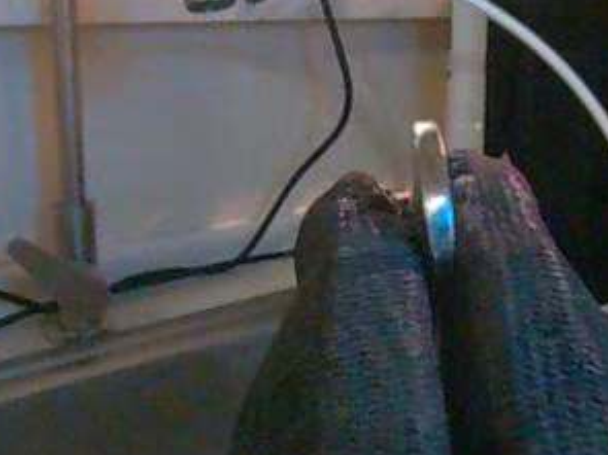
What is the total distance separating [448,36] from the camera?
74.3cm

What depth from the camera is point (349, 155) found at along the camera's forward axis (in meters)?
0.709

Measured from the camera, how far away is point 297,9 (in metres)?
0.614

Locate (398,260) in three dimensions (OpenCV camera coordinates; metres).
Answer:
(0.009, 0.003, 0.076)

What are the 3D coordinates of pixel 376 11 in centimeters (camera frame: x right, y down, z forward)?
(6.0, -17.9, 67.4)

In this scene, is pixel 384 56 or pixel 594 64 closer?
pixel 594 64

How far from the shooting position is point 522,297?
0.070 m

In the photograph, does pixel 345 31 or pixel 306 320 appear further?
pixel 345 31

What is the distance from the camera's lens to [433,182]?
8.2 centimetres

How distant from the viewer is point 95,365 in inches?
20.54

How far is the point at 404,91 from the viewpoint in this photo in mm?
732

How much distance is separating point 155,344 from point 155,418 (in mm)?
45

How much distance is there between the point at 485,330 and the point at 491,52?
0.567 m

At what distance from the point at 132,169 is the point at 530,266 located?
0.544 metres

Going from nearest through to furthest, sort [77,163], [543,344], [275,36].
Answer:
[543,344], [77,163], [275,36]

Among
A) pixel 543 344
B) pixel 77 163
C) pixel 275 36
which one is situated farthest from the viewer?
pixel 275 36

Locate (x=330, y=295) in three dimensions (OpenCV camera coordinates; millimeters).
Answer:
(2, 6, 71)

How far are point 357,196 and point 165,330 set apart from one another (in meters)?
0.486

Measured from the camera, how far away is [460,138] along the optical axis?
64.5 cm

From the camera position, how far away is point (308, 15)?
0.624 meters

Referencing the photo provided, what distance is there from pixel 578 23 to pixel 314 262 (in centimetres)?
51.3
